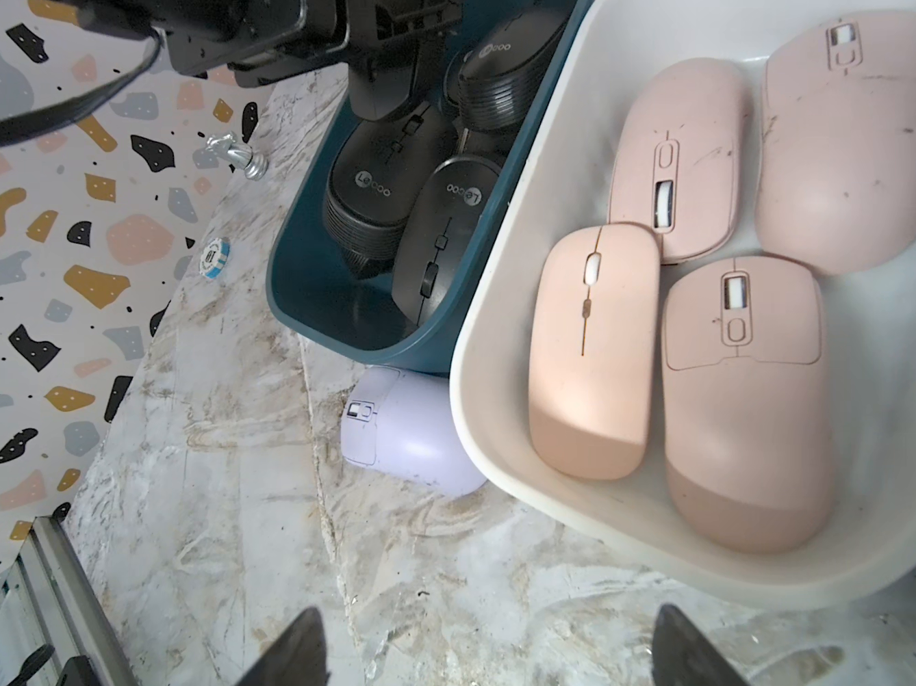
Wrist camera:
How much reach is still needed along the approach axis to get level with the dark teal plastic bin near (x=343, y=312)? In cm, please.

25.0 centimeters

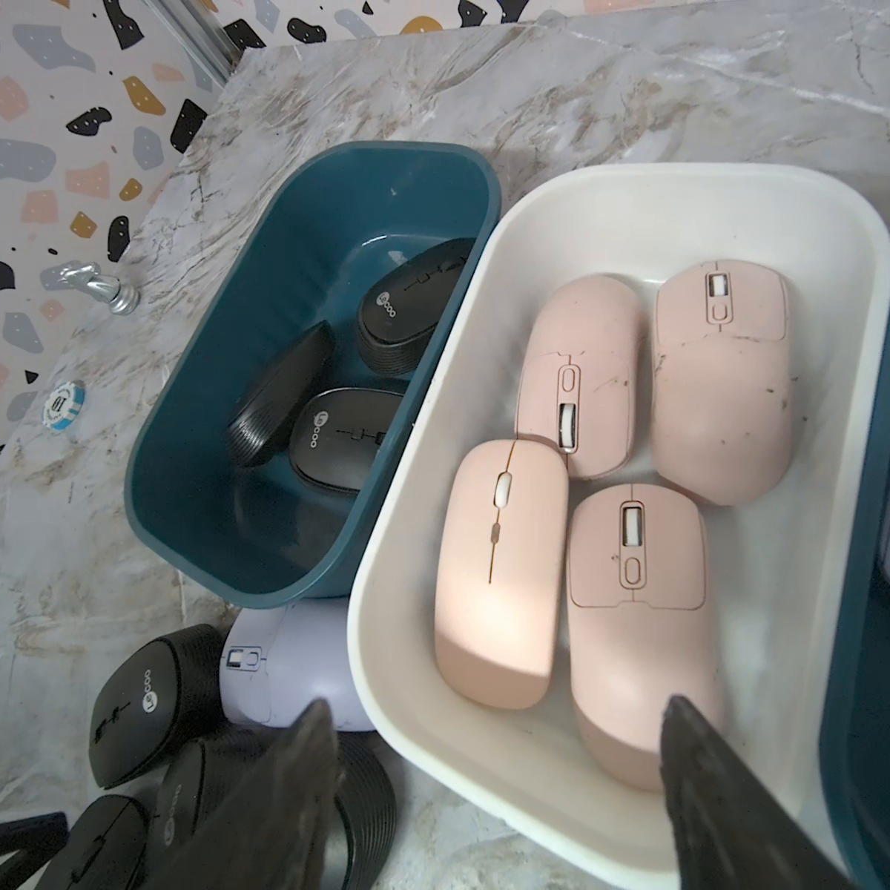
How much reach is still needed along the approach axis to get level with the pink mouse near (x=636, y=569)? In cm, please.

9.1 centimeters

